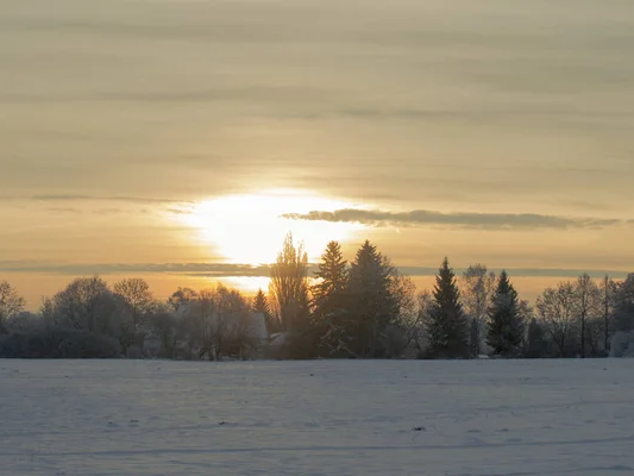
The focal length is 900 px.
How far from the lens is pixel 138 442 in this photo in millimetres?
17306

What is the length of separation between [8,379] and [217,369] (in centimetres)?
1390

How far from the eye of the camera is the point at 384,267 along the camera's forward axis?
78387 millimetres

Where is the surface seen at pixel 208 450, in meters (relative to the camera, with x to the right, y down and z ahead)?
(-1.95, 3.83, 16.23)

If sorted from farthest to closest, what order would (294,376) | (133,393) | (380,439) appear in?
1. (294,376)
2. (133,393)
3. (380,439)

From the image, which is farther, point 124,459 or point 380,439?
point 380,439

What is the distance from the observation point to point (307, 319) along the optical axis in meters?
72.7

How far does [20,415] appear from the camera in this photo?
21.9 metres

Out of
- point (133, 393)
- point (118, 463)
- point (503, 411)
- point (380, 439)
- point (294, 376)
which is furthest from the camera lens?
point (294, 376)

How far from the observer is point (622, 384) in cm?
3233

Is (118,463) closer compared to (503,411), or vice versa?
(118,463)

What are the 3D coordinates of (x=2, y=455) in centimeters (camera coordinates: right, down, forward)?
(-544, 376, 1558)

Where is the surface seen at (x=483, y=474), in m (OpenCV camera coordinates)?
(2.50, 3.55, 13.52)

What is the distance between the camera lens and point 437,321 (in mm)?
77208

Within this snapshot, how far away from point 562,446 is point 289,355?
5519 cm

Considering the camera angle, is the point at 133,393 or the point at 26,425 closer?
the point at 26,425

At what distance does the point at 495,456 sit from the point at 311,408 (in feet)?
30.3

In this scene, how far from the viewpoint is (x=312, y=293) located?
7544 cm

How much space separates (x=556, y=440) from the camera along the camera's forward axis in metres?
17.2

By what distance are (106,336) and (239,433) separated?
5833 centimetres

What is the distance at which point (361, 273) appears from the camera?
7444 centimetres

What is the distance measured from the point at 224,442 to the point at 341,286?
5623 cm

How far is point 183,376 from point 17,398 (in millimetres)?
13537
